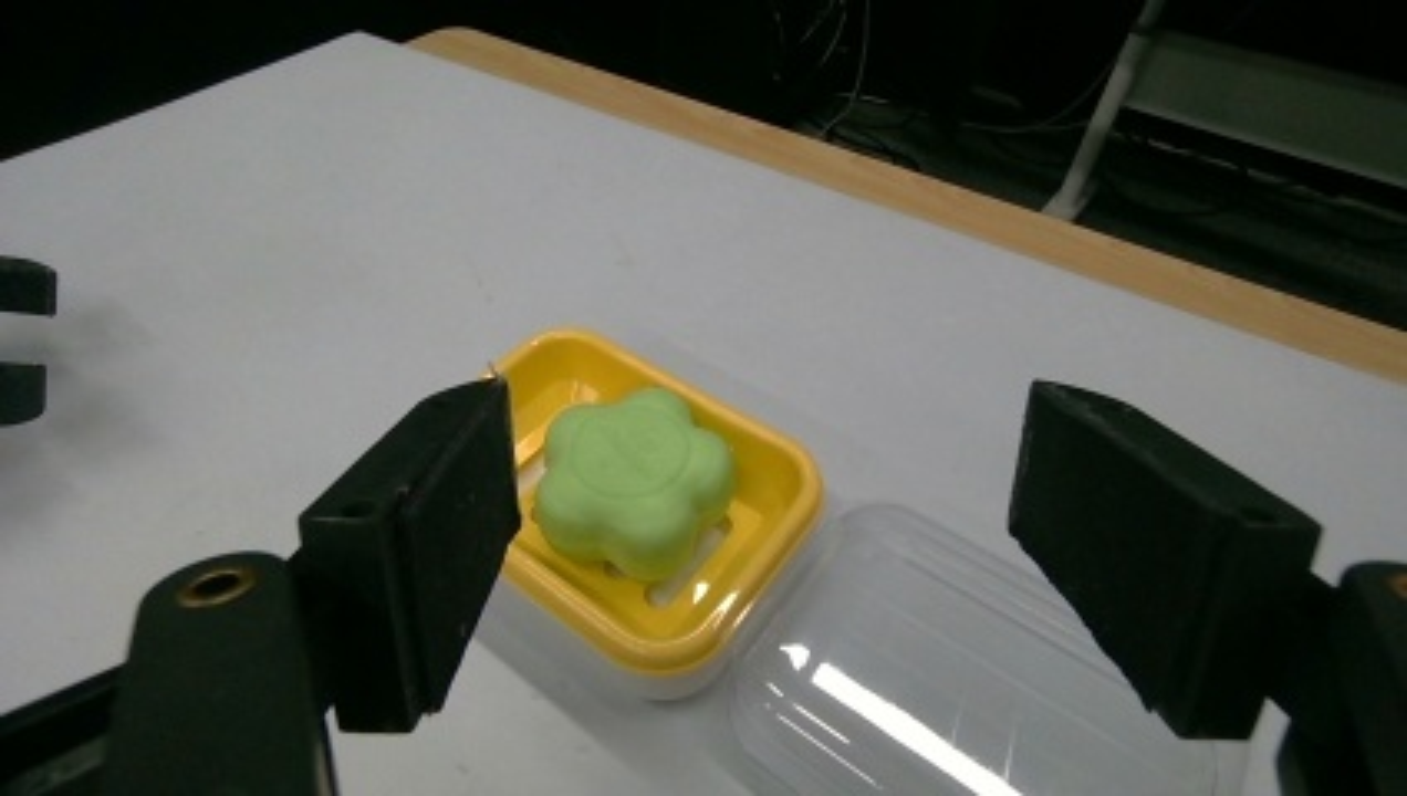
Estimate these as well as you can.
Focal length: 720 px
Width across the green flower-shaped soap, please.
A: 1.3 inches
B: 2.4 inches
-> B
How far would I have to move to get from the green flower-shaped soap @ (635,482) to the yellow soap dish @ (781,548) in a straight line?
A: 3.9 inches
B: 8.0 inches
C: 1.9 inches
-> C
